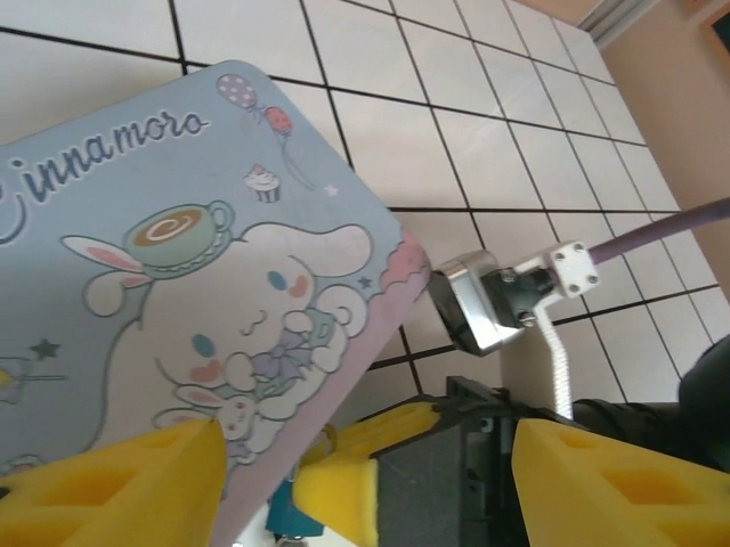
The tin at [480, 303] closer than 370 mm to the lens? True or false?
True.
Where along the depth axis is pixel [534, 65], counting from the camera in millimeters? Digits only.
516
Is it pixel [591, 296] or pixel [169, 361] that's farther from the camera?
pixel [591, 296]
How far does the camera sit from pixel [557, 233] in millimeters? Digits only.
404
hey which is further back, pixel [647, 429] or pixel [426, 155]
pixel [426, 155]
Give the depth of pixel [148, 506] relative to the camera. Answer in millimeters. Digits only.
64
